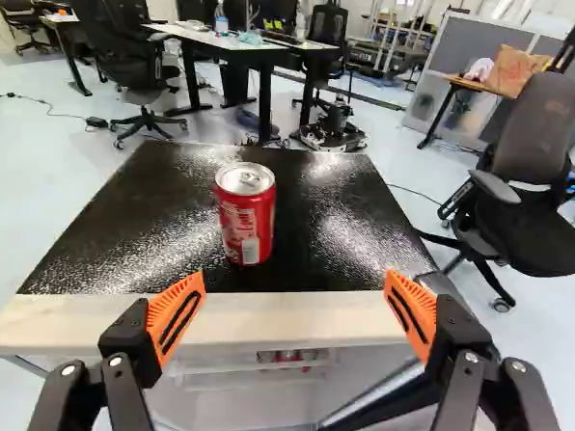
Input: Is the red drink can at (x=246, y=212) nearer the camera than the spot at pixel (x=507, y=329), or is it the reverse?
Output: The red drink can at (x=246, y=212)
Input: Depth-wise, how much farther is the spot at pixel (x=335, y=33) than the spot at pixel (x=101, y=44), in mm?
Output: 629mm
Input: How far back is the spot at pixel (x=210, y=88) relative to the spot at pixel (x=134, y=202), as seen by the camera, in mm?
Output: 3103mm
